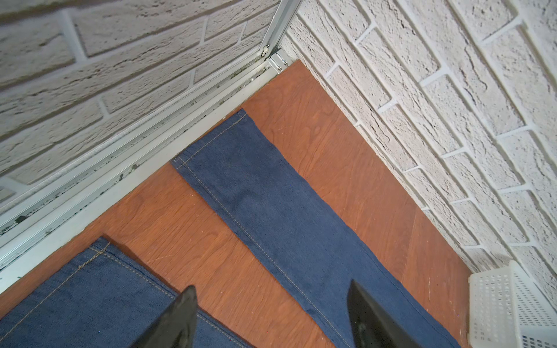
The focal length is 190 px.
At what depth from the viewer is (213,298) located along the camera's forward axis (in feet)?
0.871

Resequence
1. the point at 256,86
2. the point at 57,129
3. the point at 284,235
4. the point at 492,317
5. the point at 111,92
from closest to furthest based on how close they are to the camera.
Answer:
1. the point at 57,129
2. the point at 111,92
3. the point at 284,235
4. the point at 256,86
5. the point at 492,317

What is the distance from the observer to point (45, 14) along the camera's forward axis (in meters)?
0.134

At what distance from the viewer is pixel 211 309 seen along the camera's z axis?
261 mm

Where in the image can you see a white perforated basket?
[512,307]

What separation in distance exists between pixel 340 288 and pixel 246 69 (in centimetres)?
47.5

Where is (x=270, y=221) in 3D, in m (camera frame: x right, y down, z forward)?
(-0.006, 0.067, 0.336)

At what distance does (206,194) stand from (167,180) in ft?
0.189

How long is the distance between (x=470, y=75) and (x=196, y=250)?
54.3 cm

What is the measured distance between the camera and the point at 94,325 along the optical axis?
0.678 feet

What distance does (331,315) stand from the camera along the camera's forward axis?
0.340 metres

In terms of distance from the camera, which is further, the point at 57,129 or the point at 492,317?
the point at 492,317

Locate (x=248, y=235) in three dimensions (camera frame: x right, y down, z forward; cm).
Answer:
(-4.1, 8.3, 31.1)

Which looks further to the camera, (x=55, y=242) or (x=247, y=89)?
(x=247, y=89)

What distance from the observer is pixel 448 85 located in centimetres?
37.8

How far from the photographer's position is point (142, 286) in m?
0.234

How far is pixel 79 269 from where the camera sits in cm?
21.3

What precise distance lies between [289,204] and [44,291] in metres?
0.318
